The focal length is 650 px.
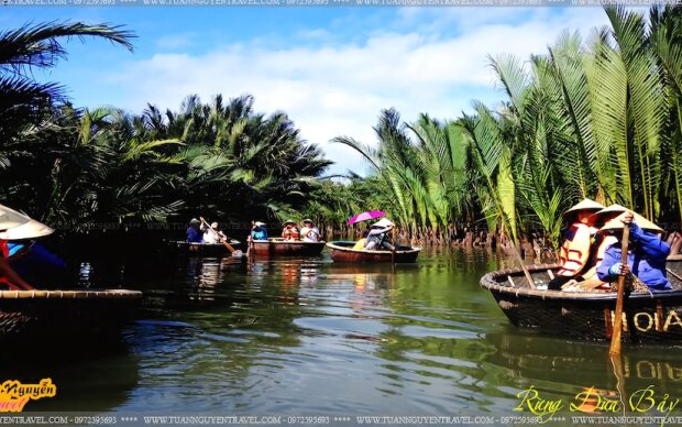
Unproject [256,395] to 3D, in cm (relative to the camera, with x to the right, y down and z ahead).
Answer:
(-63, 137, 488)

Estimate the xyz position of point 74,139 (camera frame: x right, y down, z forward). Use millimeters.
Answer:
(-4979, -1386, 12162)

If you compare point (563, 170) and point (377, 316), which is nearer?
point (377, 316)

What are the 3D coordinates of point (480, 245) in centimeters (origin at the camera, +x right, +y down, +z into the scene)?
(474, 111, 2213)

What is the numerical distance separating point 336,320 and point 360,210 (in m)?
27.3

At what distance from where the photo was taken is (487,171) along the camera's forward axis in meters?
10.1

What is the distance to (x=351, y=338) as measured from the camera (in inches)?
271

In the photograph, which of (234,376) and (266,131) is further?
(266,131)

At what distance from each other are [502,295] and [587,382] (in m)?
2.00

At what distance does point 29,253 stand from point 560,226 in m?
9.50

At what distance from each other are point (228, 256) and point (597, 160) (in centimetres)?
1094

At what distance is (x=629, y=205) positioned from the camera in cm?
1039

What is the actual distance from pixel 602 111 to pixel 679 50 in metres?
1.66

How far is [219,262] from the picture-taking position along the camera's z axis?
662 inches

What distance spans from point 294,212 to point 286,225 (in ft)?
20.0

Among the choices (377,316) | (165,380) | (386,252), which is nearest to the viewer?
(165,380)

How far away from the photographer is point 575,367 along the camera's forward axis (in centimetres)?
563

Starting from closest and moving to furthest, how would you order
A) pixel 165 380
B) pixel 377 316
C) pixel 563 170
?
pixel 165 380
pixel 377 316
pixel 563 170

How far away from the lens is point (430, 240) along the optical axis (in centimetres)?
2389

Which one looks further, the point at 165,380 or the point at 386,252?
the point at 386,252

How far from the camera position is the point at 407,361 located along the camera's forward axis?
19.3ft

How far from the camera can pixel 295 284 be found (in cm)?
1181

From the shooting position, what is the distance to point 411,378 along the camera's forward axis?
5329 mm
